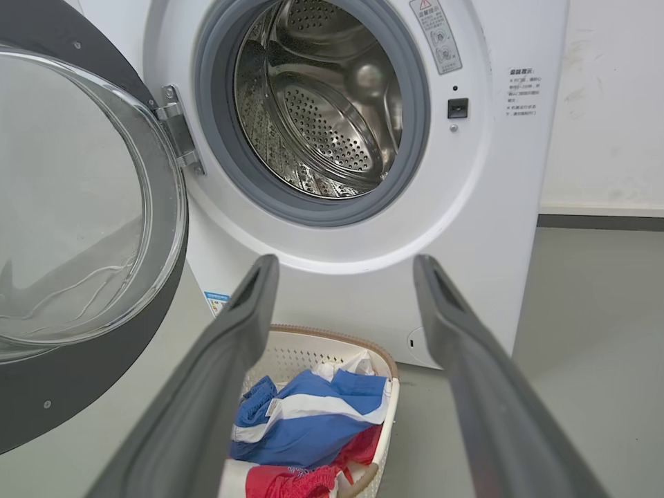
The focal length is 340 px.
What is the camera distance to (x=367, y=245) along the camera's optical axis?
1.757ft

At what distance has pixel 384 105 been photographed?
75.8 cm

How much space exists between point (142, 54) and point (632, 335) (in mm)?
977

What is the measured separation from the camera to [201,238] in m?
0.64

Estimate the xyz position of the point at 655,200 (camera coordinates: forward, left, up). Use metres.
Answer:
(0.850, -0.850, 0.126)

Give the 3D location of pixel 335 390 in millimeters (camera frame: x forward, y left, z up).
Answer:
(526, -5, -217)

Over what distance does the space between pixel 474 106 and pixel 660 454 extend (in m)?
0.57

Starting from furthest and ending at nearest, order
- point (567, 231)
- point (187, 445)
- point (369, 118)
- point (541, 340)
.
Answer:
point (567, 231) > point (369, 118) > point (541, 340) > point (187, 445)

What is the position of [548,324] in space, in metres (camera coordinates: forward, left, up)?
(0.702, -0.456, -0.158)

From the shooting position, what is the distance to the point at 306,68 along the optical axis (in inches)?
30.93

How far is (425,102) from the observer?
1.302 feet

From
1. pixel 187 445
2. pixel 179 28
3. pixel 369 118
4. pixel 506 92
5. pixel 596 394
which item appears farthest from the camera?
pixel 369 118

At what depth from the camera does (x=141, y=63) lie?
0.48m

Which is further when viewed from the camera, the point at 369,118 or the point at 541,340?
the point at 369,118

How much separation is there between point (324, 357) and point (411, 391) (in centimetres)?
17.8

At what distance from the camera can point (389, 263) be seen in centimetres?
52.0

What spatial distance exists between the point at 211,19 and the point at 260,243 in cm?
33.9

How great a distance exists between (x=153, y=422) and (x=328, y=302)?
561 mm

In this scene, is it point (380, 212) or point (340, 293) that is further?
point (340, 293)

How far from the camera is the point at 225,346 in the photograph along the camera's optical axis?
7.9cm

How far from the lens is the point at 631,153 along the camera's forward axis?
81.9 cm

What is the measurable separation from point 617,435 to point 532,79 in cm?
54.3

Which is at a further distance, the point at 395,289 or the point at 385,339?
the point at 385,339
